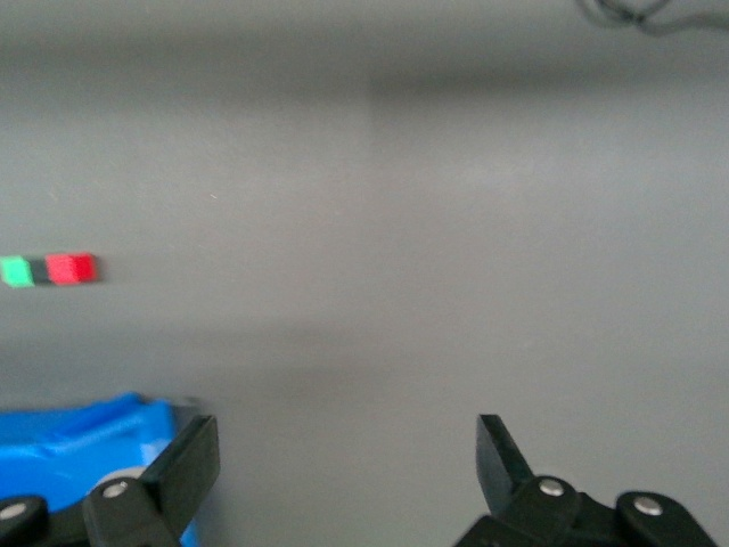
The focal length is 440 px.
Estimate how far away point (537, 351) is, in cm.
57.1
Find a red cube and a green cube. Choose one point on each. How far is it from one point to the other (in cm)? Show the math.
Red cube: at (74, 268), depth ≈ 59.6 cm
Green cube: at (16, 268), depth ≈ 61.5 cm
Offset across the image ≈ 9.5 cm
Depth offset = 61.5 - 59.6 = 1.9 cm
Total distance = √(offset across the image² + depth offset²) = √(9.5² + 1.9²) = 9.7 cm
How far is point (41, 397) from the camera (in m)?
0.660
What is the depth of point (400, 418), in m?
0.605
